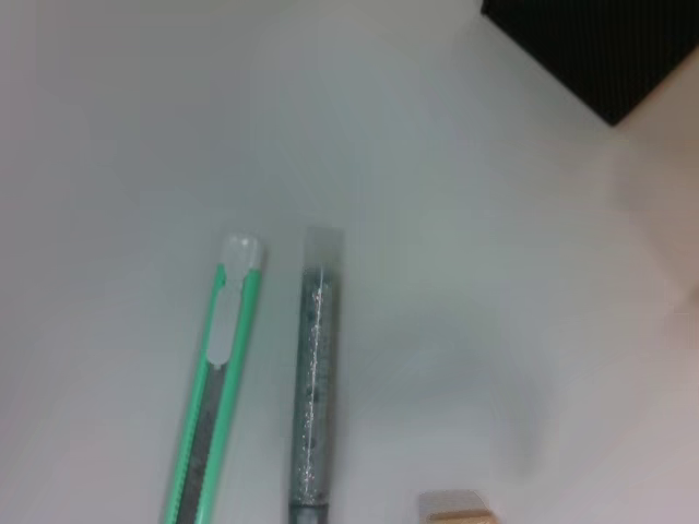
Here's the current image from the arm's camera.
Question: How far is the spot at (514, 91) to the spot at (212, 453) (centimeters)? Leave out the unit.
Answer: 17.7

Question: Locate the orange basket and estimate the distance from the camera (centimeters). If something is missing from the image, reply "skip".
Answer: skip

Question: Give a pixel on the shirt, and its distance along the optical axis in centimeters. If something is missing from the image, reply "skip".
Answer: skip

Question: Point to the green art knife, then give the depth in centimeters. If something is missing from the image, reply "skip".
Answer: (213, 403), 23.5 cm

